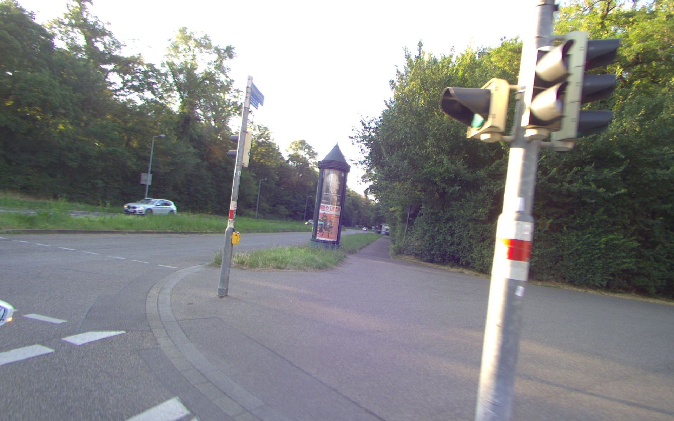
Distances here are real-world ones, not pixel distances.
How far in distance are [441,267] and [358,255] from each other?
4.50m

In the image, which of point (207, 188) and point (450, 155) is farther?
point (207, 188)

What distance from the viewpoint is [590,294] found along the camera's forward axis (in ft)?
40.9

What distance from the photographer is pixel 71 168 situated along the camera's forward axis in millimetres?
33357

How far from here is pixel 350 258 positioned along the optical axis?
15.4m

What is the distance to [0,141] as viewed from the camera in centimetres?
2555

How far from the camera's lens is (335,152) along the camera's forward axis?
1747cm

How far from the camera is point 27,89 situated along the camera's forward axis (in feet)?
71.5

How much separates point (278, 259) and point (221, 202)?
157 ft

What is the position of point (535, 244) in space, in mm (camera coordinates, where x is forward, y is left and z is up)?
(2665, -1515, -181)

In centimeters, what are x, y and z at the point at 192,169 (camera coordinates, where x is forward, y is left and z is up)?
(4693, 1973, 662)

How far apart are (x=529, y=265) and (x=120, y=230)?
1558 cm

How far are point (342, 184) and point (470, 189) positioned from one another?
6012 mm

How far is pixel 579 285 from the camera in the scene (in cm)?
1341

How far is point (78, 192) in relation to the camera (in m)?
30.0

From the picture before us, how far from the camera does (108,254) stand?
29.3 ft

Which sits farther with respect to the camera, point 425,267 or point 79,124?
point 79,124

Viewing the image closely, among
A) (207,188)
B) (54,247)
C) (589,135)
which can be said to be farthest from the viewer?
(207,188)

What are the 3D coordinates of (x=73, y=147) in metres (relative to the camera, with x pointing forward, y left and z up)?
(27.34, 20.91, 5.53)

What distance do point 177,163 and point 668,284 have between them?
3933cm

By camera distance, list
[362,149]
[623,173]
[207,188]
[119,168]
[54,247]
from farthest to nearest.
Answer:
1. [207,188]
2. [119,168]
3. [362,149]
4. [623,173]
5. [54,247]

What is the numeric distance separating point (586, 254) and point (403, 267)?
677 cm

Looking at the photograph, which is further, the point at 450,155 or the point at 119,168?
the point at 119,168
